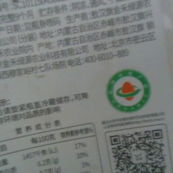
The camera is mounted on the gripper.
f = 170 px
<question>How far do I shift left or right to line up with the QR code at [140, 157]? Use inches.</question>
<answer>Right 0.6 inches</answer>
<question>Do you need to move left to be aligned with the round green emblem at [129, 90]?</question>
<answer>No</answer>
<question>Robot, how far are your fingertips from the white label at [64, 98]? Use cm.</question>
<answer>5.7 centimetres</answer>
